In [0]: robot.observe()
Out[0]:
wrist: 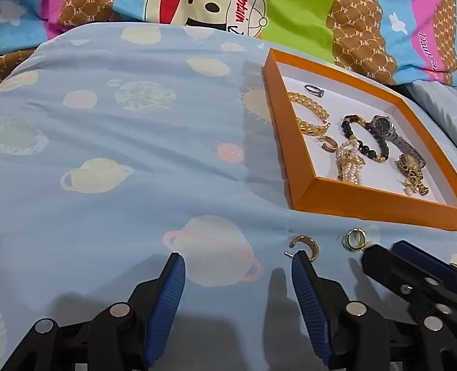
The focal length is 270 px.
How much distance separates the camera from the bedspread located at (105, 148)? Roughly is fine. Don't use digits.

sixteen centimetres

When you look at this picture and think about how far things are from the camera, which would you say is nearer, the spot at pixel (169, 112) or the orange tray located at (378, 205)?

the orange tray located at (378, 205)

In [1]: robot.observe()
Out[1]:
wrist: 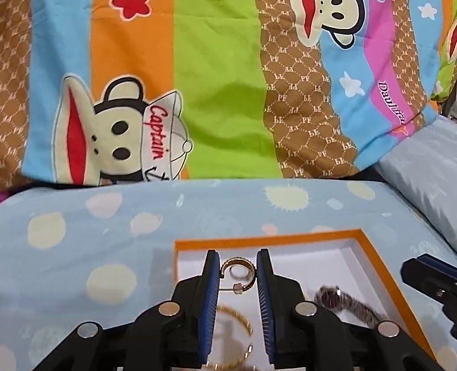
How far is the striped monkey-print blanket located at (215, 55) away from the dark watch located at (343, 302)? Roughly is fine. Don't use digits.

thirty-eight centimetres

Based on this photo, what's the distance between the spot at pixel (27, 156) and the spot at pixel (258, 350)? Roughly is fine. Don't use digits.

forty centimetres

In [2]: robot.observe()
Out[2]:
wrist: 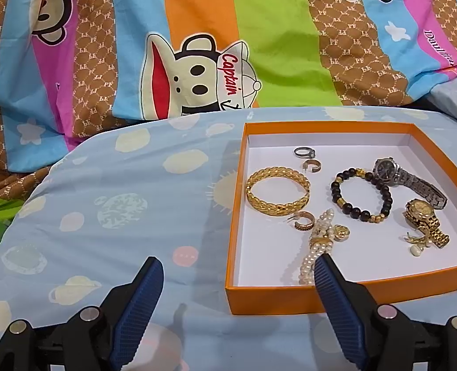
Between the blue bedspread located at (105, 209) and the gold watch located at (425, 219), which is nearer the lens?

the gold watch

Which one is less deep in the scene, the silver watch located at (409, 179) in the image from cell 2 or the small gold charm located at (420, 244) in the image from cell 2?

the small gold charm

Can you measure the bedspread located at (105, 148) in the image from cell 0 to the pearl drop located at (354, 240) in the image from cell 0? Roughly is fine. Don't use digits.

seventeen centimetres

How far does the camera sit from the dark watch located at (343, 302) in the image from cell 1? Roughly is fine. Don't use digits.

twenty-two centimetres

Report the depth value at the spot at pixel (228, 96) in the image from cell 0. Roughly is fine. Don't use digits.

twenty-four centimetres

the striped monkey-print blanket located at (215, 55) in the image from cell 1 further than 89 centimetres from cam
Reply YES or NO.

NO

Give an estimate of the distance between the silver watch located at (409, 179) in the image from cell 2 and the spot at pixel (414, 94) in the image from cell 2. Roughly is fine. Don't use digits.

twenty-nine centimetres

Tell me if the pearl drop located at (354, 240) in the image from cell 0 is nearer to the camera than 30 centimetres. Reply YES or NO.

YES

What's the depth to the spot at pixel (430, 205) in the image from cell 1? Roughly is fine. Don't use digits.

thirty-four centimetres

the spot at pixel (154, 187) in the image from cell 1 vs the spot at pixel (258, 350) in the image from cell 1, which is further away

the spot at pixel (154, 187) in the image from cell 1

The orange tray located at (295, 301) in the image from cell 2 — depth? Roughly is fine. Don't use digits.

thirteen centimetres

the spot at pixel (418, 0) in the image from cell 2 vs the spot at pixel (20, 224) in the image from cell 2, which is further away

the spot at pixel (418, 0) in the image from cell 2

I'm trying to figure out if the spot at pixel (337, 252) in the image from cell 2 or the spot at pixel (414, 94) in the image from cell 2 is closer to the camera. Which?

the spot at pixel (337, 252) in the image from cell 2

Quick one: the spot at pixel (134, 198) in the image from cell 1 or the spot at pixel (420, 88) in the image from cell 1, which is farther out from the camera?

the spot at pixel (420, 88) in the image from cell 1

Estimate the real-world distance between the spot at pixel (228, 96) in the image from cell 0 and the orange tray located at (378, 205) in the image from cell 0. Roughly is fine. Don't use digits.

sixteen centimetres

